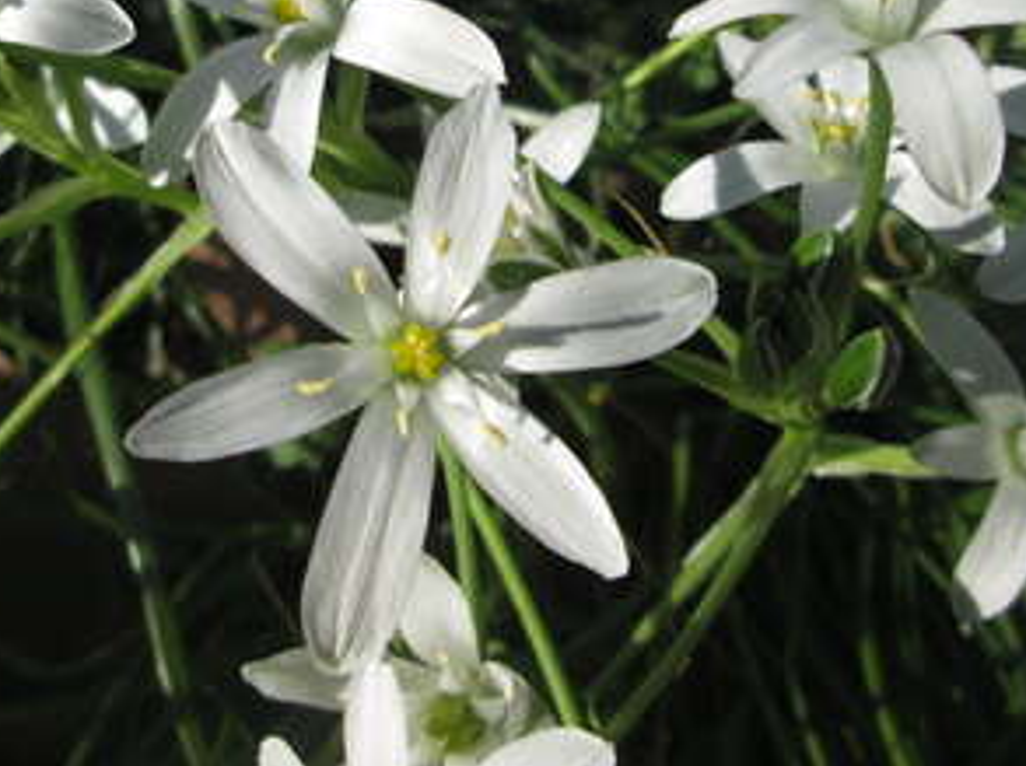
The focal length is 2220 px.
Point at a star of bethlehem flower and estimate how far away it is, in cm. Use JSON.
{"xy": [414, 362], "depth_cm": 16.0}
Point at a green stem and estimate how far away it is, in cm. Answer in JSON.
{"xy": [726, 568], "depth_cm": 16.8}
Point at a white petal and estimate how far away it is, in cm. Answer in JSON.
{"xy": [369, 536], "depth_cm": 15.2}
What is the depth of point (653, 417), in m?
0.217
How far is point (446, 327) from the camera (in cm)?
16.1
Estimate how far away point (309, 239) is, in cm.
15.5
